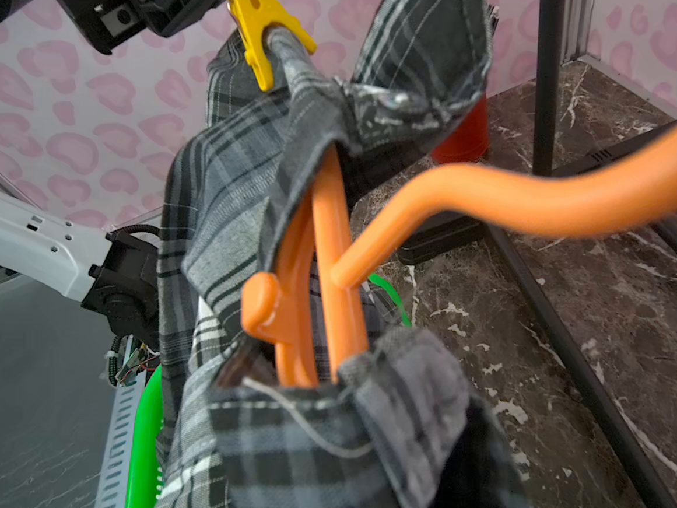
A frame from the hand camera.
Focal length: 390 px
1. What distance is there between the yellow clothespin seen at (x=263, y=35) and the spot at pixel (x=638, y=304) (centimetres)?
42.1 cm or so.
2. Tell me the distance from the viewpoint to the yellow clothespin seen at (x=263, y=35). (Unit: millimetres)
161 mm from the camera.
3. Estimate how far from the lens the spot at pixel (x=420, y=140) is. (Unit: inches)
Somewhere near 3.9 in.
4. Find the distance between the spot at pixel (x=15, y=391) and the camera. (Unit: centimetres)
Looks like 60.2 cm.
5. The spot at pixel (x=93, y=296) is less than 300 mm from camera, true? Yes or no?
no
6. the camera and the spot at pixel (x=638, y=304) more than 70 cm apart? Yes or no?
no
